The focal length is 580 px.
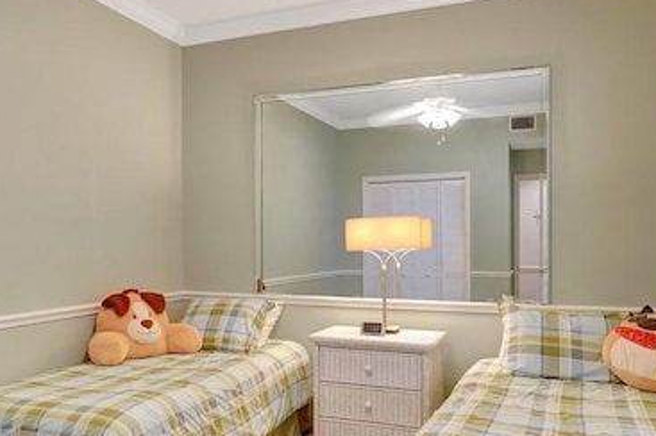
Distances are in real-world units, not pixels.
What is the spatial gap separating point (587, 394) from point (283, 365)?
1.59 m

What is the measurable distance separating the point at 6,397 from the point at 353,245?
188 cm

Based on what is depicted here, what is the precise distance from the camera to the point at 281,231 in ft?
12.4

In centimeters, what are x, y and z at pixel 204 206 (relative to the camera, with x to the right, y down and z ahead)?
(-84, -7, 390)

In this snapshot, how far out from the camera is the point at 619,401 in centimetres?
218

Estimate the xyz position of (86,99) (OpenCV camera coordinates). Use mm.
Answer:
(-1319, -639, 3178)

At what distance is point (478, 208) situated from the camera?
10.9 ft

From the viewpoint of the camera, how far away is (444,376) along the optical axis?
3273 millimetres

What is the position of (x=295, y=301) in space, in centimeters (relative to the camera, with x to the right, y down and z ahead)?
(-21, 54, 367)

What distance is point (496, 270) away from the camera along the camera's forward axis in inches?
128

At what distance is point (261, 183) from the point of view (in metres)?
3.80

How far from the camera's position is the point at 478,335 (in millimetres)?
3255

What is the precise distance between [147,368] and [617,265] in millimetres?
2450

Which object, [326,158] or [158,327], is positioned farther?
[326,158]

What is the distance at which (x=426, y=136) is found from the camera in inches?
136

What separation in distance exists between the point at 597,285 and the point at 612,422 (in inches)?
50.0

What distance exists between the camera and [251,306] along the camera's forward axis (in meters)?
3.46

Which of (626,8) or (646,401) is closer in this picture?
(646,401)

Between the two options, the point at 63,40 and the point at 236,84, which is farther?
the point at 236,84

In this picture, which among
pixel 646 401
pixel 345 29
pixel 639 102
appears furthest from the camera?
pixel 345 29

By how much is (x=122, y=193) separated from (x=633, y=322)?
9.04ft

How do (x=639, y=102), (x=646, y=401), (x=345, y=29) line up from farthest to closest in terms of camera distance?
1. (x=345, y=29)
2. (x=639, y=102)
3. (x=646, y=401)

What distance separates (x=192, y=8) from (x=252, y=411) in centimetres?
244
